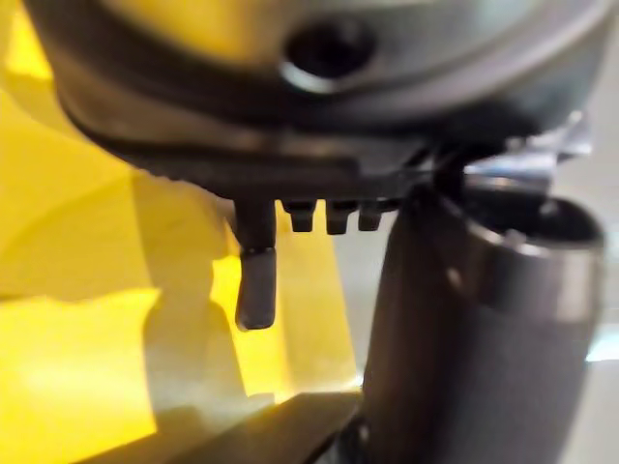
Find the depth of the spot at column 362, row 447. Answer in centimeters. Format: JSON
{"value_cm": 7.6}
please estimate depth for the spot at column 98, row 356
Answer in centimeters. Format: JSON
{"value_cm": 8.6}
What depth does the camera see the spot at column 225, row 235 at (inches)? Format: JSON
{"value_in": 4.8}
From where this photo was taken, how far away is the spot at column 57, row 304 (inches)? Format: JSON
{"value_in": 3.2}
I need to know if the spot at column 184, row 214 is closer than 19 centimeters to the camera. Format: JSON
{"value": true}
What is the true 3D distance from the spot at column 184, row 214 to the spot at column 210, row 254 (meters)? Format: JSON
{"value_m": 0.018}
